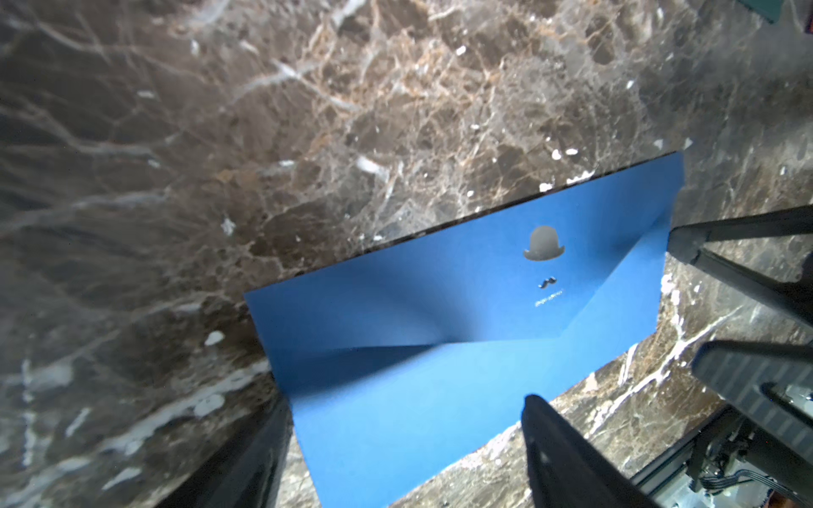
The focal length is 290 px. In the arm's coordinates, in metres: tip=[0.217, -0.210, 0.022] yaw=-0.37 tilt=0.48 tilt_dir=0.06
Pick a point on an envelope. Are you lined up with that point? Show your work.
Envelope: at (439, 352)
Going straight down, the gripper lands at: (382, 378)
Gap right in the image ≈ 0.025 m
Gap up in the image ≈ 0.003 m
Image right, in the arm's axes = (cos(yaw), sin(yaw)) = (cos(-0.37), sin(-0.37)) = (0.932, -0.362)
Image up, in the arm's axes = (-sin(yaw), cos(yaw)) = (0.362, 0.932)
Move = gap right × image right + gap up × image up = 0.025 × (0.932, -0.362) + 0.003 × (0.362, 0.932) = (0.024, -0.006) m
Goal = tip + move = (0.217, -0.210) + (0.024, -0.006) = (0.241, -0.216) m
Distance to move = √(0.024² + (-0.006)²) = 0.025 m
Lined up (within 0.02 m)? 0.025 ≥ 0.02, so no
